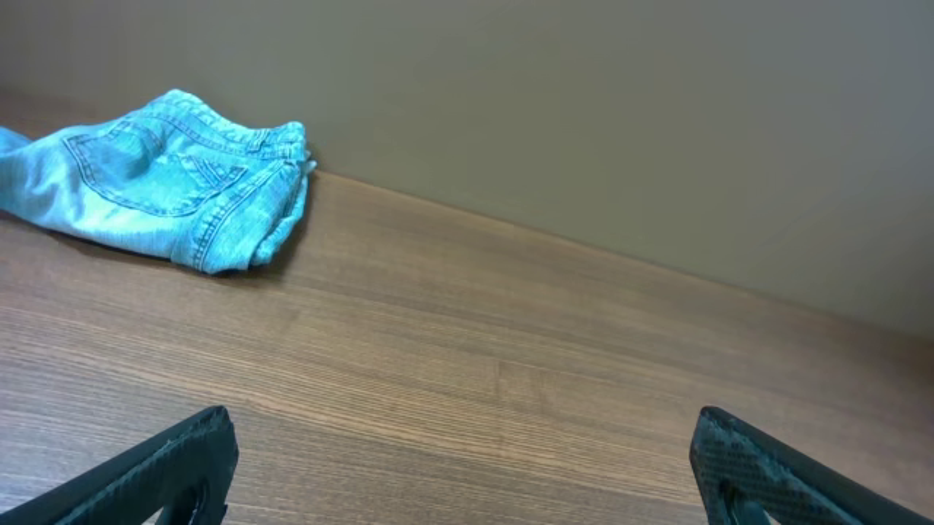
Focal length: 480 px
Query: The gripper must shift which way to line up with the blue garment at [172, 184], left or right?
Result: left
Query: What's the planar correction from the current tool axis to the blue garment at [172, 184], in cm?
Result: left 26.7 centimeters, down 5.0 centimeters
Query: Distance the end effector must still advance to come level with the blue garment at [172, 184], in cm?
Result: 34.1 centimeters
